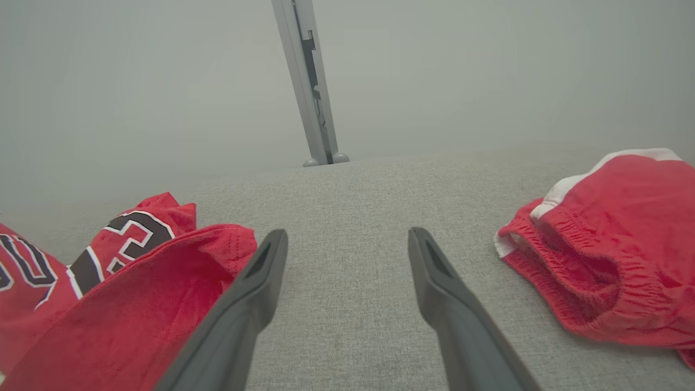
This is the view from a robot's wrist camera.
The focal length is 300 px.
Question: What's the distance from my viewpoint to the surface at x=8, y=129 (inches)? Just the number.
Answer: 26.9

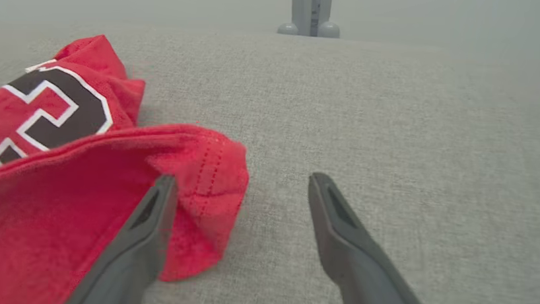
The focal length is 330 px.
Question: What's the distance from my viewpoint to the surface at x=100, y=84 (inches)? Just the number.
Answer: 6.2

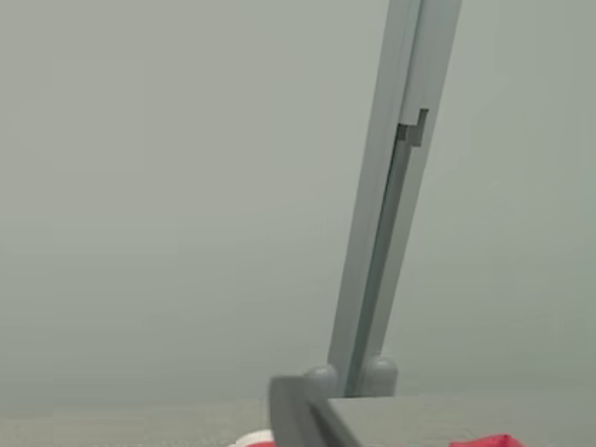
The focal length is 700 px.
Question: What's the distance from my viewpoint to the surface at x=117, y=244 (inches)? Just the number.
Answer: 25.5

